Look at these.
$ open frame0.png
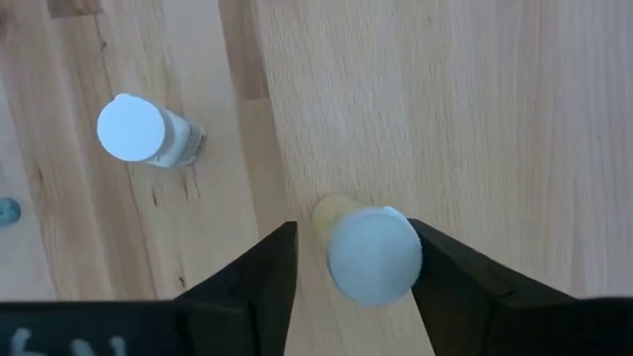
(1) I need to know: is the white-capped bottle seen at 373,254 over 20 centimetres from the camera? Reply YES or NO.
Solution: NO
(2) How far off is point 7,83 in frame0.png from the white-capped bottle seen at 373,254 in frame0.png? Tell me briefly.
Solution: Close to 32.6 centimetres.
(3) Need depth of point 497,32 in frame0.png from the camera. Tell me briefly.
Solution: Maybe 15.1 centimetres.
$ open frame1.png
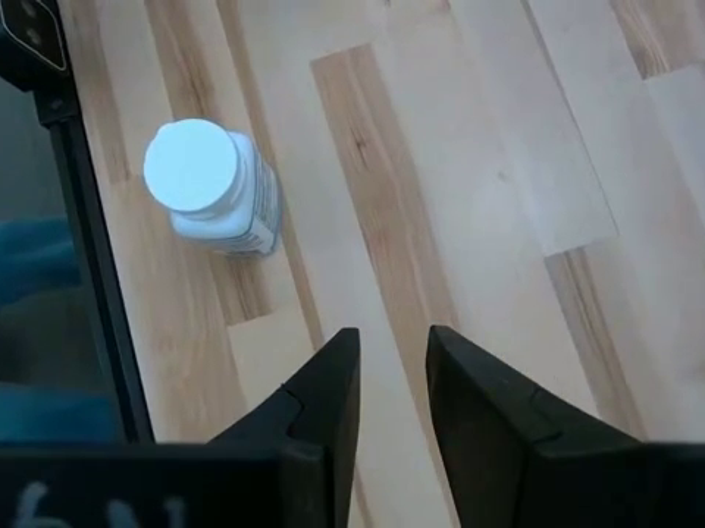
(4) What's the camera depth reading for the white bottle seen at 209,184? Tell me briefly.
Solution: Depth: 18.9 centimetres.
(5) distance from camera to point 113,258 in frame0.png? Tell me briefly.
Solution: Around 27.2 centimetres.
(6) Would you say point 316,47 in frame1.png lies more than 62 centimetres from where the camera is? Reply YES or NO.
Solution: NO
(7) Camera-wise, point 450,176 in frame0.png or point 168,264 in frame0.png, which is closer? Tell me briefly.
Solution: Point 450,176 in frame0.png.
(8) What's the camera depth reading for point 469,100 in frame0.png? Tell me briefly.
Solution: Maybe 15.2 centimetres.
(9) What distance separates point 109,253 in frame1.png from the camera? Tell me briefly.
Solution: Roughly 27.5 centimetres from the viewpoint.
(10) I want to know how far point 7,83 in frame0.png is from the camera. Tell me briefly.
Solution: Roughly 25.2 centimetres.
